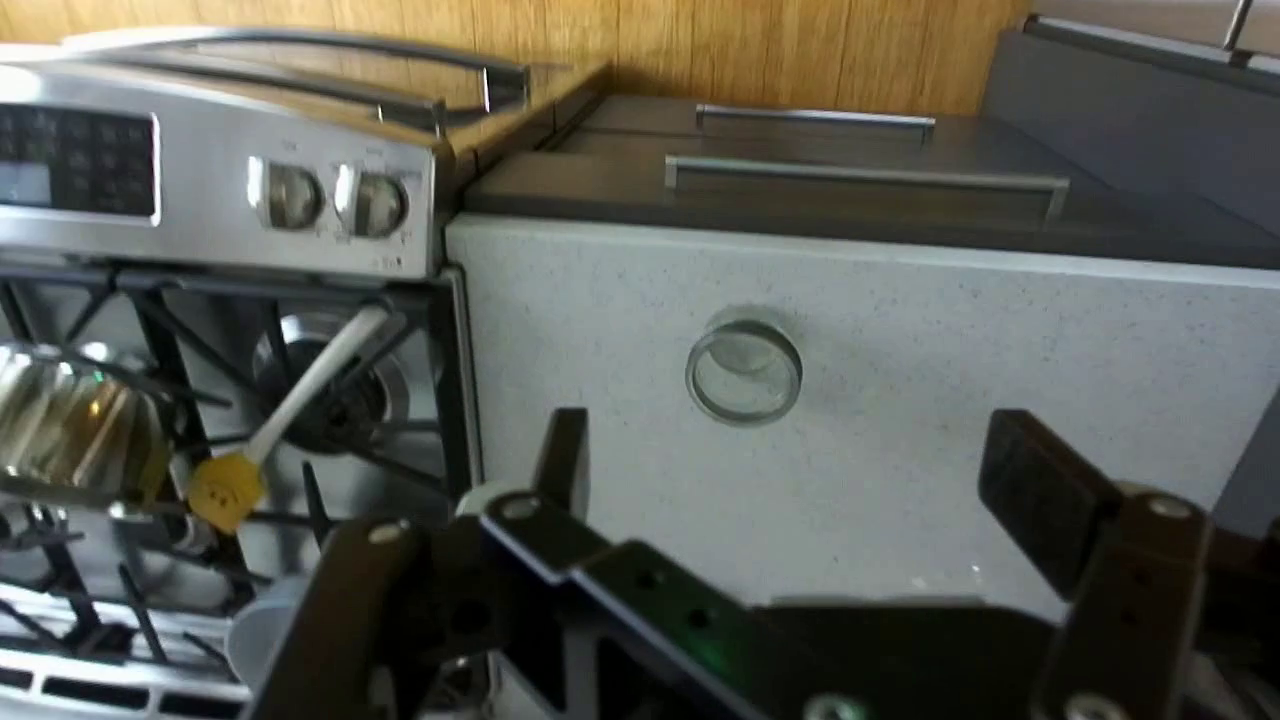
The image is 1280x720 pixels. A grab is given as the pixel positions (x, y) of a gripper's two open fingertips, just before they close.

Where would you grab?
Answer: [[767, 370], [811, 371]]

